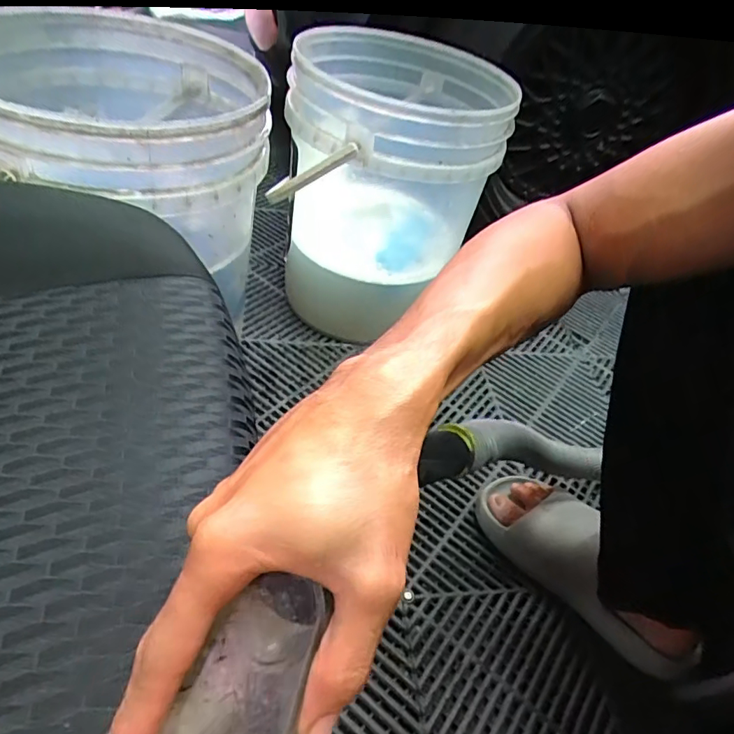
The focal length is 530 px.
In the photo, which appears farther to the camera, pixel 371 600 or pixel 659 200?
pixel 659 200

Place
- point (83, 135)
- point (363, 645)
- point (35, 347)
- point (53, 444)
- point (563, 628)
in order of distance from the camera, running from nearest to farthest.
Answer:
point (363, 645), point (53, 444), point (35, 347), point (83, 135), point (563, 628)

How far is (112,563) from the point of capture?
10.50 inches

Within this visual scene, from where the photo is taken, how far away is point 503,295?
0.304 meters

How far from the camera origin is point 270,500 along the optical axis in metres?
0.203

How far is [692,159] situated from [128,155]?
408mm

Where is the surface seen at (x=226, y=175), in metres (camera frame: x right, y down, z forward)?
(-0.134, -0.182, 0.506)

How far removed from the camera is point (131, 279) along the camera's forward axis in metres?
0.402

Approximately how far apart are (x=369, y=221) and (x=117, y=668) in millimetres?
694

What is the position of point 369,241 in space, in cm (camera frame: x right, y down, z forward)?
(0.4, -20.7, 87.7)

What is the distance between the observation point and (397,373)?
23.7cm

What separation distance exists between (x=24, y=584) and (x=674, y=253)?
0.385 meters

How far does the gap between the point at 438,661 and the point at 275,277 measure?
2.139 feet

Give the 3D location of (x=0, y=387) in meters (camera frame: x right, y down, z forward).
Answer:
(-0.222, 0.012, 0.322)

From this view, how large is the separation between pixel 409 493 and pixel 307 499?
45 millimetres

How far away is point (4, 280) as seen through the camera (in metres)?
0.372

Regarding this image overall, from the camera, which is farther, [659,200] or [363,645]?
[659,200]

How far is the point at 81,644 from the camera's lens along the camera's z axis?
0.793ft

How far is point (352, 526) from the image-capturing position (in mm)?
202

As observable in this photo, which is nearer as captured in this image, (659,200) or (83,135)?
(659,200)

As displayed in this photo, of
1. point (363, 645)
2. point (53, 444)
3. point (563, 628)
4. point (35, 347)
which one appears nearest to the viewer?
point (363, 645)

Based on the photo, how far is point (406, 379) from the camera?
235mm

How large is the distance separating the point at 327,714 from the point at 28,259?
35.4 cm
